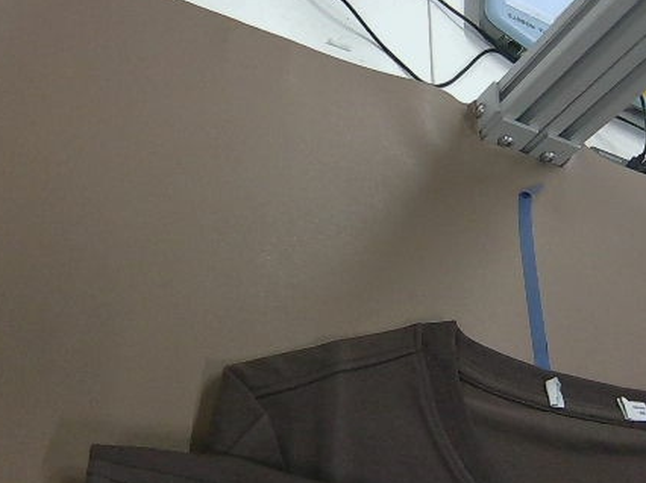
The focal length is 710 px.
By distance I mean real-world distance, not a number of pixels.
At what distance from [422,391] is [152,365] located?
0.419ft

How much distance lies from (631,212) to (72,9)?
0.375 metres

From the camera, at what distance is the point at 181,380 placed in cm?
29.5

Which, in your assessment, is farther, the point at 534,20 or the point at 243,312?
the point at 534,20

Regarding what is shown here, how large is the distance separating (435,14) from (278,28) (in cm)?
18.7

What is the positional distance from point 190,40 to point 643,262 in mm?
318

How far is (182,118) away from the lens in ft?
1.181

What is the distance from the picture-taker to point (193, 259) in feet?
1.062

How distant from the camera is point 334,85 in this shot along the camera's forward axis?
0.420 m

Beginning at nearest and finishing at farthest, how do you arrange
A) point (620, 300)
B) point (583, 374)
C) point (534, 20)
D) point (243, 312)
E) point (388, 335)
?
point (243, 312) < point (388, 335) < point (583, 374) < point (620, 300) < point (534, 20)

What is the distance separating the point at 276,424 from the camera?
30.1cm

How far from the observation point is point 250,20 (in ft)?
1.880

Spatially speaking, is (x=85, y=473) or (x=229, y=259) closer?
(x=85, y=473)

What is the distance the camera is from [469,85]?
65.3 cm

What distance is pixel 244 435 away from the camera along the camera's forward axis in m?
0.290

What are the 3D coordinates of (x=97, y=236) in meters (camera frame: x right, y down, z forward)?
(-0.099, -0.002, 0.309)

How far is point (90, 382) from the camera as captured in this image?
0.279 m

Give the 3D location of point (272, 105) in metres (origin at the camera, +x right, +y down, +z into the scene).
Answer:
(-0.028, -0.076, 0.391)

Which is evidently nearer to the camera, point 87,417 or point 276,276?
point 87,417

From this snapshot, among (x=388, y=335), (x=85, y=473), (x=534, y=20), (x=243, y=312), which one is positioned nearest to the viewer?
(x=85, y=473)

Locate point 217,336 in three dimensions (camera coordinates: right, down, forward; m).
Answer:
(-0.046, 0.042, 0.311)

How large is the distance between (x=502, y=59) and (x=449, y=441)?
46.9cm

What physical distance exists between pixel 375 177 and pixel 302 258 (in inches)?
2.98
